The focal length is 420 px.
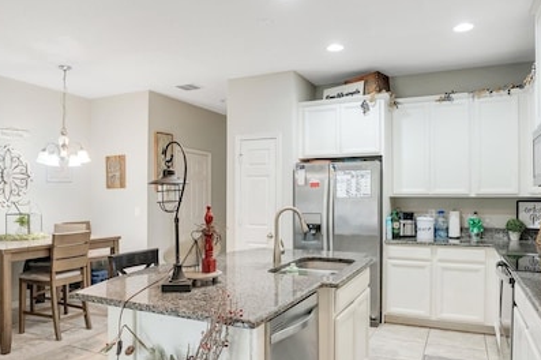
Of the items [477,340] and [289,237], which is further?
[289,237]

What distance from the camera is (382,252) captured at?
4.31m

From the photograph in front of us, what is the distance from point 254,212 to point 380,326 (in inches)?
71.7

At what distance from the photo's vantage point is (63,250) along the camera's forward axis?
395cm

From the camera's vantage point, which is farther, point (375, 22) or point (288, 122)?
point (288, 122)

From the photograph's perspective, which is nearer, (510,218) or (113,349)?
(113,349)

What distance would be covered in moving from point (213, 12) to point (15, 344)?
3.38m

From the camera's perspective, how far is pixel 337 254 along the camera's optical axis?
3056mm

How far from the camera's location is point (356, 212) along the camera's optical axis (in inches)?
170

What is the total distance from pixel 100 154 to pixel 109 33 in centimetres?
267

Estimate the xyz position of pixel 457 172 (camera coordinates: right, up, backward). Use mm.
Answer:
(1935, 74, -4364)

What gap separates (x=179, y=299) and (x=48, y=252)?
113 inches

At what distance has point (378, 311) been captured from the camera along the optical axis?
4280 mm

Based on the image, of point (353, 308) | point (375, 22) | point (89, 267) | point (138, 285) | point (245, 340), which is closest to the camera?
point (245, 340)

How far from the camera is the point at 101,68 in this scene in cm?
459

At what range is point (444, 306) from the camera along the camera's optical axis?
4.11 metres

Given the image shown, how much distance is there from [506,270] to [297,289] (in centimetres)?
145

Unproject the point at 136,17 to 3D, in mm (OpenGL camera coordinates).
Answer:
(-1038, 1262, -3260)

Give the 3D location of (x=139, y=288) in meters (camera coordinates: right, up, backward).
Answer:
(-0.62, -0.52, -1.97)

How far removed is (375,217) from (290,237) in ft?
3.08

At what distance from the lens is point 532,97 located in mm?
3832

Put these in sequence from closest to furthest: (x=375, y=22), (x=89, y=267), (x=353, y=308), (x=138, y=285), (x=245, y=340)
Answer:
1. (x=245, y=340)
2. (x=138, y=285)
3. (x=353, y=308)
4. (x=375, y=22)
5. (x=89, y=267)

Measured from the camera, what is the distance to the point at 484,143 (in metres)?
4.23
